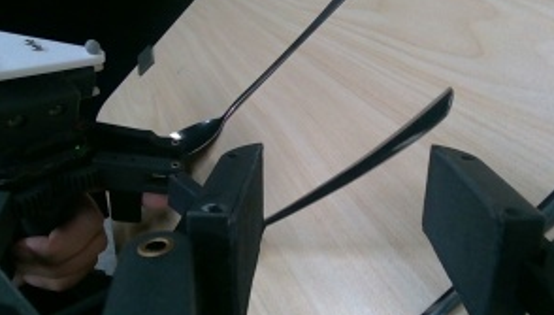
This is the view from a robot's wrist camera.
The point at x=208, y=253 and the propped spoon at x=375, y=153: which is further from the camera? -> propped spoon at x=375, y=153
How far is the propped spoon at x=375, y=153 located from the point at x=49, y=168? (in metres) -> 0.165
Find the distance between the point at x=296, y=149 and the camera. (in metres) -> 0.226
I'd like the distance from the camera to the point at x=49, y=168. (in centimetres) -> 21.7
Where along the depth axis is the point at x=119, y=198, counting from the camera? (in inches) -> 9.7
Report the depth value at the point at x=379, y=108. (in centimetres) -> 20.1
